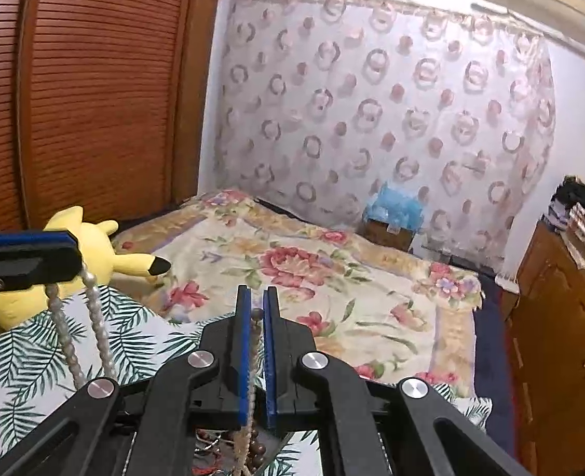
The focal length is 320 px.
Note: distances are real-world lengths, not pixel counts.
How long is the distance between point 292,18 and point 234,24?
454mm

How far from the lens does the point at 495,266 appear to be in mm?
1829

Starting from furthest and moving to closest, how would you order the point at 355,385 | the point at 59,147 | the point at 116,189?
the point at 116,189 → the point at 59,147 → the point at 355,385

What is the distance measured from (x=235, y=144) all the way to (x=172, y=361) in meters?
2.352

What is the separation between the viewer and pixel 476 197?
1769 mm

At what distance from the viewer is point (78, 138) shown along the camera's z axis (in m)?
0.861

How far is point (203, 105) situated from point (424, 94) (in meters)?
1.578

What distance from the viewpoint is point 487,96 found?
5.027ft

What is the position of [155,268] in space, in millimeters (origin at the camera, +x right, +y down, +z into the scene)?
(-377, 90, 827)

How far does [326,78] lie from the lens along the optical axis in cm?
187.0

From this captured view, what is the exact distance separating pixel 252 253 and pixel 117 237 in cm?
52.0

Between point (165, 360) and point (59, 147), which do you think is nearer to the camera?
point (165, 360)

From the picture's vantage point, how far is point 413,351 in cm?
88.3

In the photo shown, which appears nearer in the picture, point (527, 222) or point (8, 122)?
point (8, 122)

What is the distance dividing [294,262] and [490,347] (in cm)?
82.2

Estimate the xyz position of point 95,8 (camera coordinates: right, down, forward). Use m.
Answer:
(-0.620, -0.742, 0.687)

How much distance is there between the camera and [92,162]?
37.77 inches

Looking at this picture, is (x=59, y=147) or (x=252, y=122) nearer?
(x=59, y=147)

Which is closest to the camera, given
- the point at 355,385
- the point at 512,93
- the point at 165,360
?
the point at 355,385

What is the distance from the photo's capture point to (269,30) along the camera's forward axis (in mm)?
1858

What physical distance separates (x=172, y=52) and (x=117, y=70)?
1.007ft

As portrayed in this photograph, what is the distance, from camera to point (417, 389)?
7.2 cm

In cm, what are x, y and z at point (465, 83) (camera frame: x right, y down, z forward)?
(107.8, -89.8, 156.5)
